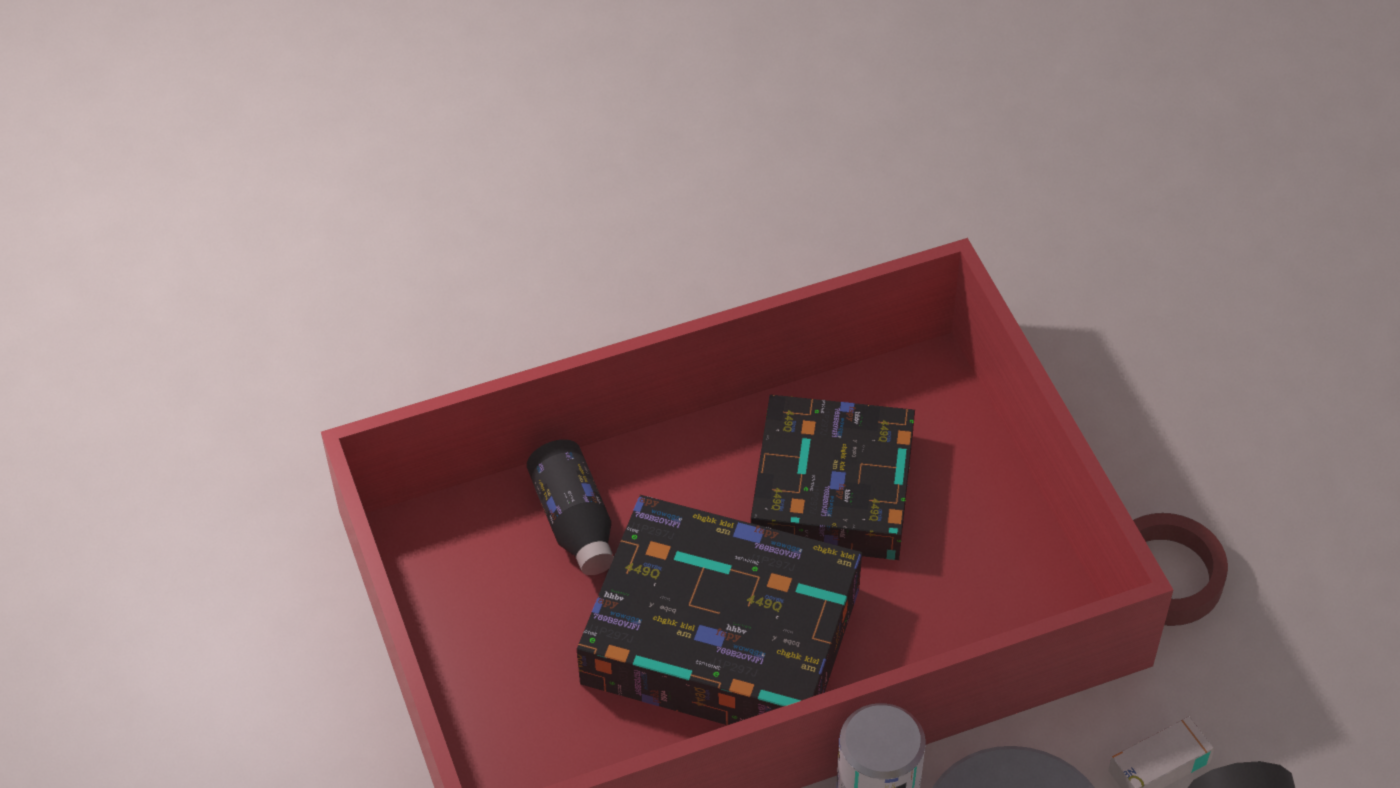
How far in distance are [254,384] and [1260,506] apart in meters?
0.917

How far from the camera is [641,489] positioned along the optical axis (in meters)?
2.157

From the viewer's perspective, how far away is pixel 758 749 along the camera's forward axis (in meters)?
1.901

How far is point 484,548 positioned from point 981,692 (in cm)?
45.7

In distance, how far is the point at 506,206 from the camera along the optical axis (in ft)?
7.761

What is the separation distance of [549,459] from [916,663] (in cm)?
39.8

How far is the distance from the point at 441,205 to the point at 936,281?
19.91 inches

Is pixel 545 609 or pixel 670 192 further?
pixel 670 192

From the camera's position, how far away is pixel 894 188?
2.373m

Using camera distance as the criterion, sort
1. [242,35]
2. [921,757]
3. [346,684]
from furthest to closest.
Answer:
[242,35], [346,684], [921,757]

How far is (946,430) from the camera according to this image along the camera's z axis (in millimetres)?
2192

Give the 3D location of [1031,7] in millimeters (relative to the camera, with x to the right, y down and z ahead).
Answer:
(345, -402, 2523)

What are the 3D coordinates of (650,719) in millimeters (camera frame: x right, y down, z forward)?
(-41, 271, 2017)

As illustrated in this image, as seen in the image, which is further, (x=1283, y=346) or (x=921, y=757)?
(x=1283, y=346)

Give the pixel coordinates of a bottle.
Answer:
(572, 503)

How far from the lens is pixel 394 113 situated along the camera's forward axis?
2443 millimetres

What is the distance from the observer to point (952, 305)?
2227mm

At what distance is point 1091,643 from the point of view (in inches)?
77.54
